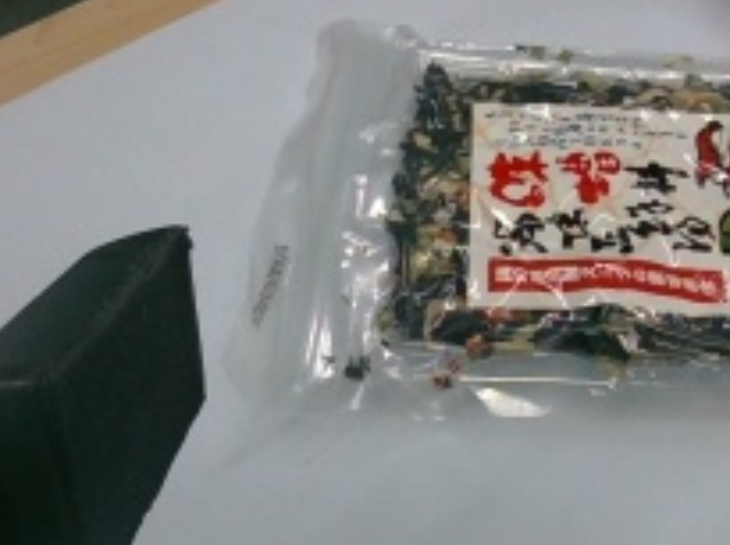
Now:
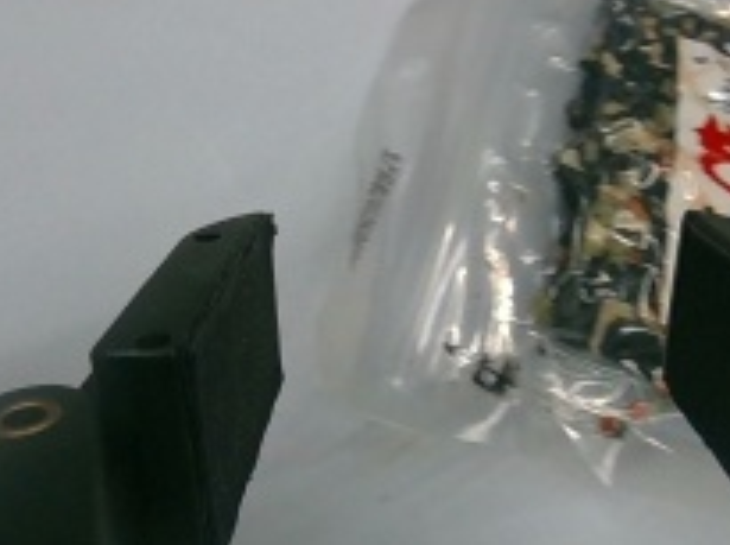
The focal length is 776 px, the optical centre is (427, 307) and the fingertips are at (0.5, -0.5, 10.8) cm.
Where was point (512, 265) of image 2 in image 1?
[363, 296]
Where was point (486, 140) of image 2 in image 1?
[339, 219]
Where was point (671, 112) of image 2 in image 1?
[467, 161]
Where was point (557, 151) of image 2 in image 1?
[387, 213]
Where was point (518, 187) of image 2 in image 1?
[363, 244]
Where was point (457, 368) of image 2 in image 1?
[332, 369]
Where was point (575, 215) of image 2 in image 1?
[402, 252]
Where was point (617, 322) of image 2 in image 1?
[437, 314]
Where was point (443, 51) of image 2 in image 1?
[307, 168]
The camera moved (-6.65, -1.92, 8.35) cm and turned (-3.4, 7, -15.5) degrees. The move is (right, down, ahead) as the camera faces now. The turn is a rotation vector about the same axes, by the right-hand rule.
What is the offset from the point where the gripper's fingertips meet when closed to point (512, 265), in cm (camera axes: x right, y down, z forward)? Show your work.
In image 1: (363, 296)
Lens distortion: small
Without the rotation = (363, 296) rotated by (3.4, -7, 15.5) degrees = (279, 220)
Shift in x = 279 − 512 = -233 px
Pixels from centre = 279 − 427 = -148 px
Depth = (focal length × move right − pixels from centre × move ahead) ÷ shift = (776 × (-6.65) − (-148) × 8.35) ÷ (-233) = (-5160.4 − (-1235.8)) ÷ (-233) = -3924.6 ÷ (-233) = 16.8 cm
Right of the camera = (x − centre x) × depth ÷ focal length = (512 − 427) × 16.8 ÷ 776 = 1.8 cm
Down from the camera = (y − centre y) × depth ÷ focal length = (265 − 307) × 16.8 ÷ 776 = -0.9 cm
Offset = (right, down, depth) − fingertips = (1.8, -0.9, 16.8) − (0.5, -0.5, 10.8) = (1.3, -0.4, 6.0) cm
Between the fingers? no
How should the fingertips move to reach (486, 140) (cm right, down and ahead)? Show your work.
In image 1: (339, 219)
Lens distortion: small
Without the rotation = (339, 219) rotated by (3.4, -7, 15.5) degrees = (275, 136)
Shift in x = 275 − 486 = -211 px
Pixels from centre = 275 − 427 = -152 px
Depth = (focal length × move right − pixels from centre × move ahead) ÷ shift = (776 × (-6.65) − (-152) × 8.35) ÷ (-211) = (-5160.4 − (-1269.2)) ÷ (-211) = -3891.2 ÷ (-211) = 18.4 cm
Right of the camera = (x − centre x) × depth ÷ focal length = (486 − 427) × 18.4 ÷ 776 = 1.4 cm
Down from the camera = (y − centre y) × depth ÷ focal length = (140 − 307) × 18.4 ÷ 776 = -4.0 cm
Offset = (right, down, depth) − fingertips = (1.4, -4.0, 18.4) − (0.5, -0.5, 10.8) = (0.9, -3.5, 7.6) cm
Between the fingers? no
